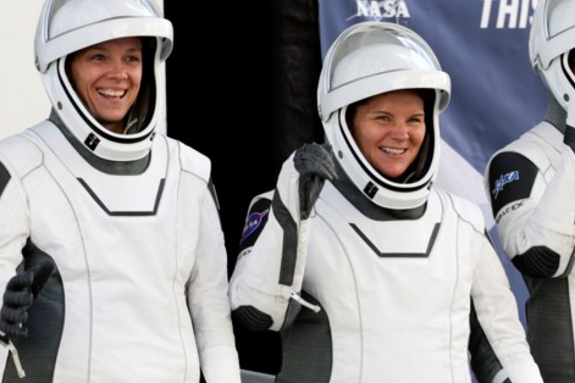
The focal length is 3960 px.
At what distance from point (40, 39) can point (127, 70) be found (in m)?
0.20

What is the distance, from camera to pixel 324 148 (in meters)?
8.35

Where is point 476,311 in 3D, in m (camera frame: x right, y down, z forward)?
(0.43, 0.28, 9.10)

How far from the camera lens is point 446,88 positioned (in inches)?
352

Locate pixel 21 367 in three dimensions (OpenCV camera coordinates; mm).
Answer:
(-559, 371, 8319)

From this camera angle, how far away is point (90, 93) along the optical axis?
8.54 meters

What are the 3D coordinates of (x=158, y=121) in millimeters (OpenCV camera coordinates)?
(-283, -153, 8652)

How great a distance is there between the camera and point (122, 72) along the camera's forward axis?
8.55 metres

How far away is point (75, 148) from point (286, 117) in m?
3.54

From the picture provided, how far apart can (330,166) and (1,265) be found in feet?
2.36

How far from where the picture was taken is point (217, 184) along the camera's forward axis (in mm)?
12404

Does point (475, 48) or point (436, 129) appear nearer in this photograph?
point (436, 129)

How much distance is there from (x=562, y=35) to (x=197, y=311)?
1.34 metres

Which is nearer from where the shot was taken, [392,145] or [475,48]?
[392,145]

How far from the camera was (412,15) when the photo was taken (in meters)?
12.3

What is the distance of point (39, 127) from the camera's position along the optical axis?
28.5ft

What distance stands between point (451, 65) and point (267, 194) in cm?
371

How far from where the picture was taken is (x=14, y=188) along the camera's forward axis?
8355 mm

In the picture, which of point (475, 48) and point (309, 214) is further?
point (475, 48)

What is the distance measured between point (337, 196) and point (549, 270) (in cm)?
55

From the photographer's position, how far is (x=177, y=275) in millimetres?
8541
